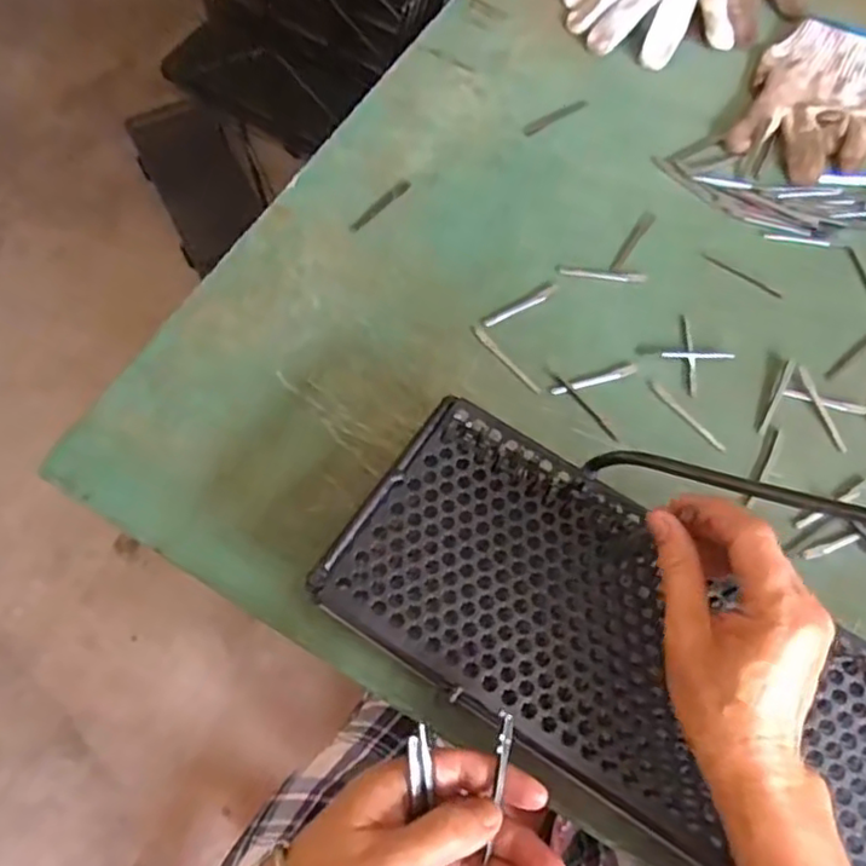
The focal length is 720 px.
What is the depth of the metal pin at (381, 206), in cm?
57.9
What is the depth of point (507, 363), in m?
0.525
